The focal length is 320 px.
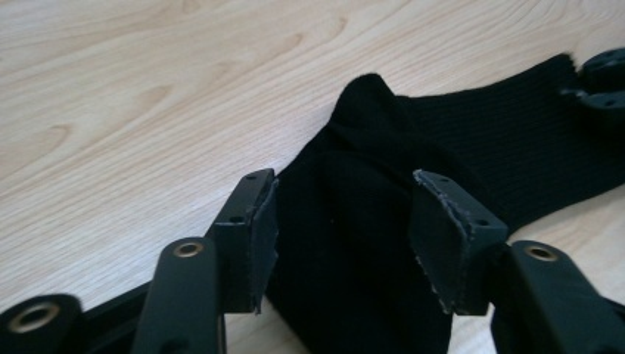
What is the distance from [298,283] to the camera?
0.336ft

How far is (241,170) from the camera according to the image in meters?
0.148

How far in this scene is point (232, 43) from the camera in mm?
188

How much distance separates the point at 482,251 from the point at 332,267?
1.98 inches

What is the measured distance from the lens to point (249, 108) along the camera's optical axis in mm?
166

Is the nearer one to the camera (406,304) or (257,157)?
(406,304)

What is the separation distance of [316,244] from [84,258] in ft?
0.301

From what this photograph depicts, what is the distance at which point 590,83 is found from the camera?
0.165 m

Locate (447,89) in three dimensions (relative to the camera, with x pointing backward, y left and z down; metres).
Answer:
(-0.183, -0.077, -0.051)

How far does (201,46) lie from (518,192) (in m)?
0.182

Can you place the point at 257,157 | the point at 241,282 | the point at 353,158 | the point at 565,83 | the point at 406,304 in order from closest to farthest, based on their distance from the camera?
the point at 241,282
the point at 406,304
the point at 353,158
the point at 257,157
the point at 565,83

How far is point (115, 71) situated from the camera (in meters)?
0.172

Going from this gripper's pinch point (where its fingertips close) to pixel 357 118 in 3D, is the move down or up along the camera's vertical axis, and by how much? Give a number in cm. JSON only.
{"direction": "up", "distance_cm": 3.5}

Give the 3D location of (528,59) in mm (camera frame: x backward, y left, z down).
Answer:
(-201, -136, -74)

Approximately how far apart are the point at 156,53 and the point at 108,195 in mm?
88

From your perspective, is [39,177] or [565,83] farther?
[565,83]

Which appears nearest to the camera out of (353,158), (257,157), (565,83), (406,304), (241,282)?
(241,282)

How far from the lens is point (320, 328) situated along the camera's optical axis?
0.316 feet

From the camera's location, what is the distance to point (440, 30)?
0.684 ft

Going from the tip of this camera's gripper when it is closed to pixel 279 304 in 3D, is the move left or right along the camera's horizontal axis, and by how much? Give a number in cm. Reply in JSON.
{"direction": "left", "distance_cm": 2.0}

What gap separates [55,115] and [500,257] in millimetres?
194

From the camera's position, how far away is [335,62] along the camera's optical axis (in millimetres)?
187

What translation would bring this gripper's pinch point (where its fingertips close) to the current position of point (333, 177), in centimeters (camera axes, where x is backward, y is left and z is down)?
(-1.2, 0.1, -0.7)

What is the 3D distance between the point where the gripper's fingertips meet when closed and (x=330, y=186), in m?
0.013

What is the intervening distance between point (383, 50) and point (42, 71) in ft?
0.623

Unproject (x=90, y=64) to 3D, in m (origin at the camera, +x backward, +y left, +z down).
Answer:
(-0.172, 0.121, -0.062)

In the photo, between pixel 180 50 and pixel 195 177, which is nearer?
pixel 195 177
